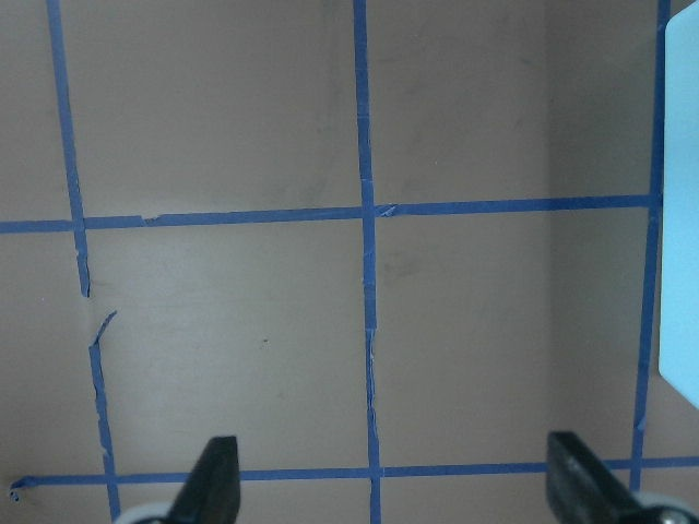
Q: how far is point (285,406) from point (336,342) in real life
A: 7.7 cm
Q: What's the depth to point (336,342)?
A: 45.0 cm
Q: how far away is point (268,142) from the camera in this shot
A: 42.0 cm
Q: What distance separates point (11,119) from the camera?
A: 42.0 cm
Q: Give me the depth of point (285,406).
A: 46.1 cm
